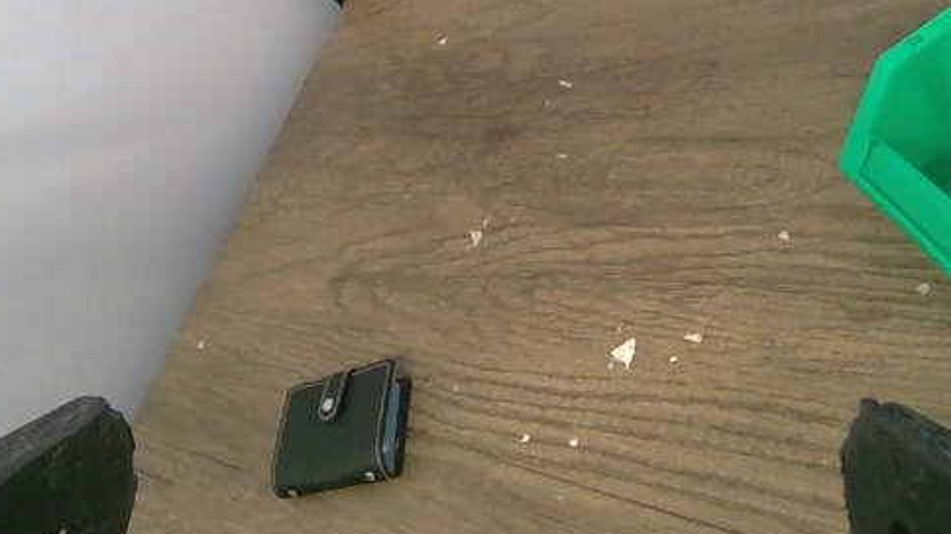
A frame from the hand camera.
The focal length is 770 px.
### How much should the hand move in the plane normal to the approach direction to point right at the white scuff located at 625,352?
Right: 82 mm, down: 212 mm.

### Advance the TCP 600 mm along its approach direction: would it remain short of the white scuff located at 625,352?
No.

